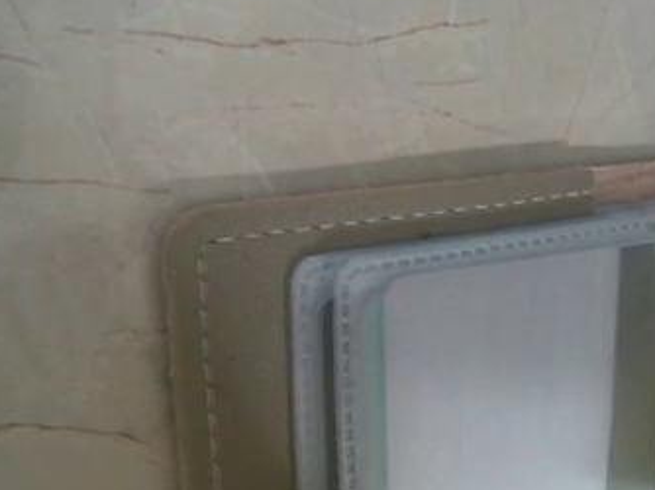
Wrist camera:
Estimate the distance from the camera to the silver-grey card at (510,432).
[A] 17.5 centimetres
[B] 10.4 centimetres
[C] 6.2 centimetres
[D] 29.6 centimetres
B
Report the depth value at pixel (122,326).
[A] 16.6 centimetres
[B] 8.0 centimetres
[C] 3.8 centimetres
B
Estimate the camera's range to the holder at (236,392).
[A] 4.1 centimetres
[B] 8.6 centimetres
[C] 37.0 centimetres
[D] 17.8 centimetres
B
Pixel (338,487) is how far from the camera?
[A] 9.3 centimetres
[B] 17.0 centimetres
A
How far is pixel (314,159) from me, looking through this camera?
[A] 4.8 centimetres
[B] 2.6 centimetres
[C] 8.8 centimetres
C
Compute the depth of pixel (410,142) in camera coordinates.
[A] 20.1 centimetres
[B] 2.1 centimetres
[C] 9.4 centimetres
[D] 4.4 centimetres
C
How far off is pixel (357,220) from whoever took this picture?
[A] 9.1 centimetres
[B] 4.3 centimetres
A
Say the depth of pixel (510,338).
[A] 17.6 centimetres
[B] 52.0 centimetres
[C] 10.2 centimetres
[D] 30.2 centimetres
C
